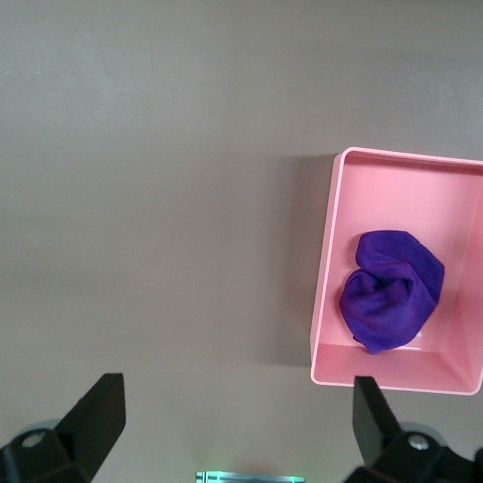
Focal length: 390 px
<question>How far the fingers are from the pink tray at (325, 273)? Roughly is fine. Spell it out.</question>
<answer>Thirty-four centimetres.</answer>
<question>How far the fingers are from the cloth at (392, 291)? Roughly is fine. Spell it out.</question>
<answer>Forty-four centimetres.</answer>
